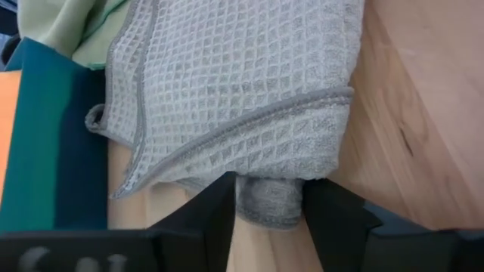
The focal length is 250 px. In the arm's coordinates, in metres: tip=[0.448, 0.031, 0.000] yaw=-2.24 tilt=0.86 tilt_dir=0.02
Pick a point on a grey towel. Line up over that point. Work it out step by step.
Grey towel: at (268, 203)
Going straight down, the gripper lands at: (266, 180)
Error right in the picture ≈ 0.003 m
Error up in the picture ≈ -0.010 m
Picture right, in the arm's axes = (cos(yaw), sin(yaw)) = (cos(-2.24), sin(-2.24)) = (-0.620, -0.784)
Picture up, in the arm's axes = (-sin(yaw), cos(yaw)) = (0.784, -0.620)
Move = error right · picture right + error up · picture up = 0.003 · (-0.620, -0.784) + (-0.010) · (0.784, -0.620) = (-0.010, 0.004) m
New position = tip + move = (0.448, 0.031) + (-0.010, 0.004) = (0.438, 0.035) m
Distance to move = √((-0.010)² + 0.004²) = 0.011 m
Lined up already (within 0.02 m)? 0.011 < 0.02, so yes
